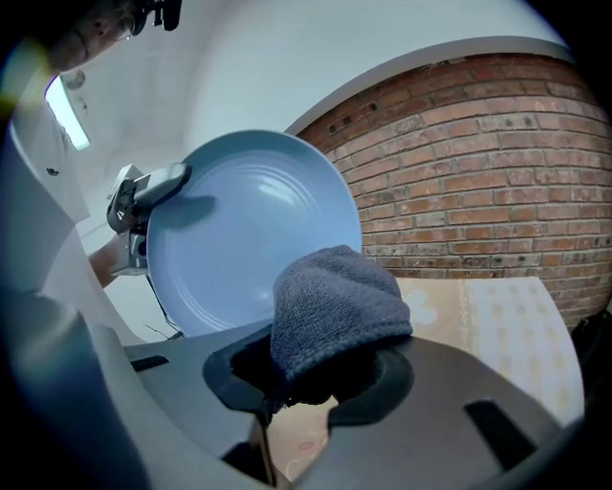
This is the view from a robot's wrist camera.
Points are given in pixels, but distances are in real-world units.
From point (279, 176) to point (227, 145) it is 76 millimetres.
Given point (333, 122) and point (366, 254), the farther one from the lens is point (366, 254).
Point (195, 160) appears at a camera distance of 134 millimetres.
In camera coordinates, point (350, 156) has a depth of 565 millimetres.
